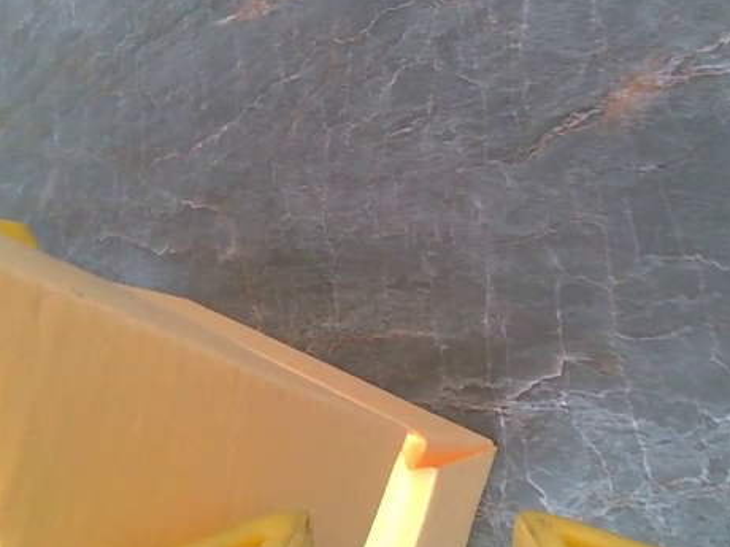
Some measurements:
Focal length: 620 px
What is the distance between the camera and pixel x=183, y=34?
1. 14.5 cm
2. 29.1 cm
2
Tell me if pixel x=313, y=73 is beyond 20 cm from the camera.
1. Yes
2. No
1
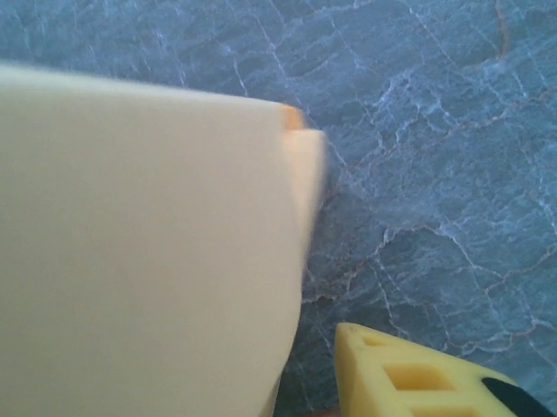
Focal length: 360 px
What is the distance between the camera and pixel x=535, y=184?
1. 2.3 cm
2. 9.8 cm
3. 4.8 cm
2
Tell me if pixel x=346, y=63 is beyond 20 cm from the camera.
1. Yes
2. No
2
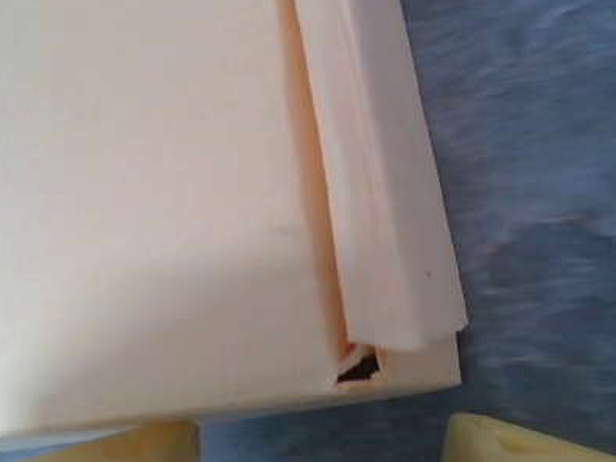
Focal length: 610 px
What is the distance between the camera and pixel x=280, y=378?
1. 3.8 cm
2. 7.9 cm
2
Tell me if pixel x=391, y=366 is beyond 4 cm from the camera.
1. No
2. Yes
2
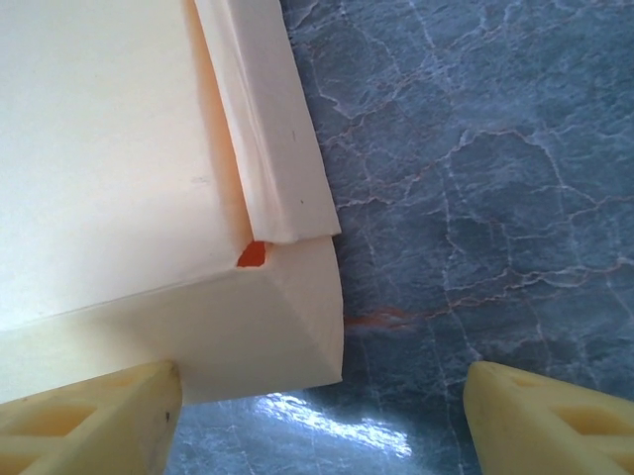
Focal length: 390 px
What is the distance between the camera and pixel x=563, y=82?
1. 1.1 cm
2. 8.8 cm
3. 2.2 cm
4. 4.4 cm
2
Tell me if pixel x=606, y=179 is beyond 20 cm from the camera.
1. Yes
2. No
2
